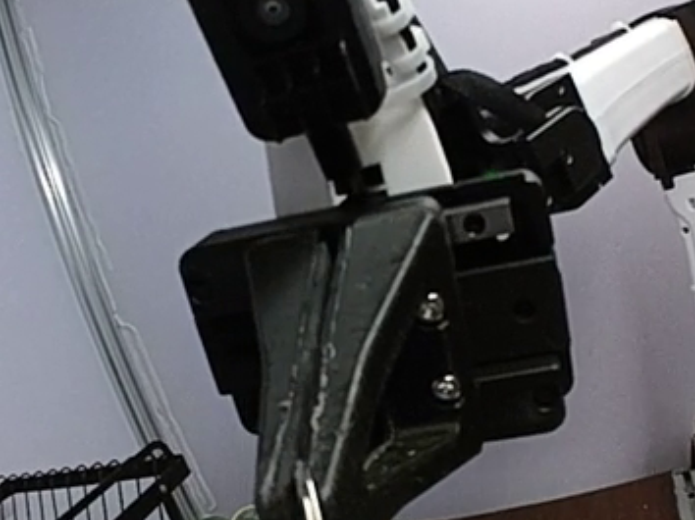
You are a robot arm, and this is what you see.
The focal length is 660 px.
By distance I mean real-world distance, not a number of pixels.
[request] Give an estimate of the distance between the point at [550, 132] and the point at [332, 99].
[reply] 14.1 cm
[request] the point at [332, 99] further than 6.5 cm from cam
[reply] Yes
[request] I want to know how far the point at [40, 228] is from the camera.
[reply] 88.6 cm
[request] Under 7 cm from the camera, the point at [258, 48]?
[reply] No
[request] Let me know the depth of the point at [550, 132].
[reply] 25.6 cm
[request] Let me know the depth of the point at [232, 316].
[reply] 17.3 cm
